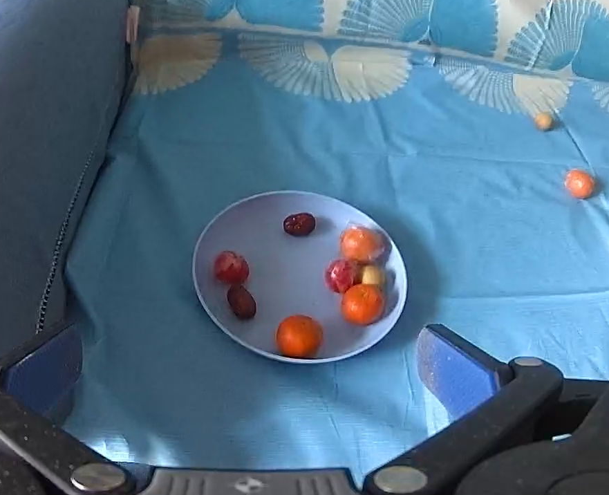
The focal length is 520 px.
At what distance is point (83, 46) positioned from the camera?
53.0cm

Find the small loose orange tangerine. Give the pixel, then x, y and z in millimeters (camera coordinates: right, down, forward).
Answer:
[578, 182], at (367, -78, 613)

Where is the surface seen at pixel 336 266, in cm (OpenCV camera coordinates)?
(3.0, 1.8, 47.3)

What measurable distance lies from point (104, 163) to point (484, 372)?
54.8cm

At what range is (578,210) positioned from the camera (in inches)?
23.81

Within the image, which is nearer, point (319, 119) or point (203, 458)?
point (203, 458)

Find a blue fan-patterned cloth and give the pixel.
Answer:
[475,240]

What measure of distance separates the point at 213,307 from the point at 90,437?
155 millimetres

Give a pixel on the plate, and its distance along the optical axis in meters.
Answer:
(213, 295), 0.445 meters

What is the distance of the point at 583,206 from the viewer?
611 mm

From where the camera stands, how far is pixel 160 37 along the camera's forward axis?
0.708m

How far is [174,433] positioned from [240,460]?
5.5cm

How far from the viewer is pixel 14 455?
0.211 ft

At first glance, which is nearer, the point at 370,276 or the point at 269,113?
the point at 370,276

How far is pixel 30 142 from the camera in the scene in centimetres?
40.3

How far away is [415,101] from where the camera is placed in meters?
0.712

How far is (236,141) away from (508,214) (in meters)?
0.343

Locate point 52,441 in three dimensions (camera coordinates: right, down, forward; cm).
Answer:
(-3.7, 3.0, 6.7)

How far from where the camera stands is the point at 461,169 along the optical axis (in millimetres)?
629
